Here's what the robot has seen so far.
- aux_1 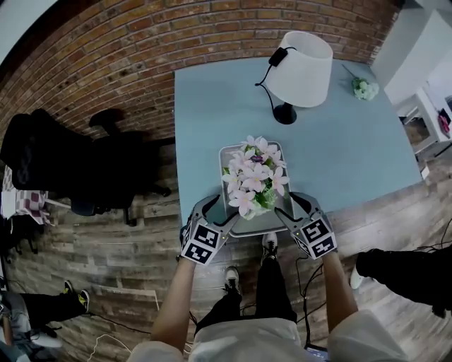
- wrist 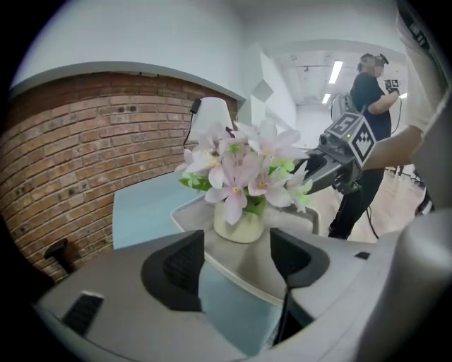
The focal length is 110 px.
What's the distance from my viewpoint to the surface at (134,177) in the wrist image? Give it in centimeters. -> Approximately 49.3 centimeters.
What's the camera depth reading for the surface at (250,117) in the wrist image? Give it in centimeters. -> Approximately 105.0 centimeters.
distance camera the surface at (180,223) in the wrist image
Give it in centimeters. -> Approximately 21.9 centimeters.
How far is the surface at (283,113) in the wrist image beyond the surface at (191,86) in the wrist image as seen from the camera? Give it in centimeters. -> Approximately 159.3 centimeters.
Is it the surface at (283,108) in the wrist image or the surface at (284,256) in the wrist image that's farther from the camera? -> The surface at (283,108) in the wrist image.
